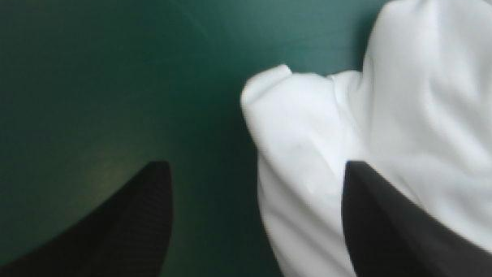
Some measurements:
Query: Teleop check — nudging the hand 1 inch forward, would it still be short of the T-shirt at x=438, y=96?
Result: yes
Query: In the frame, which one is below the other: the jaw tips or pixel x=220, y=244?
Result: pixel x=220, y=244
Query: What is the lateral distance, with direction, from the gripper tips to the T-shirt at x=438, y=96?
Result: 7 centimeters right
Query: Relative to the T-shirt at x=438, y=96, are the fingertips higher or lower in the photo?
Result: lower
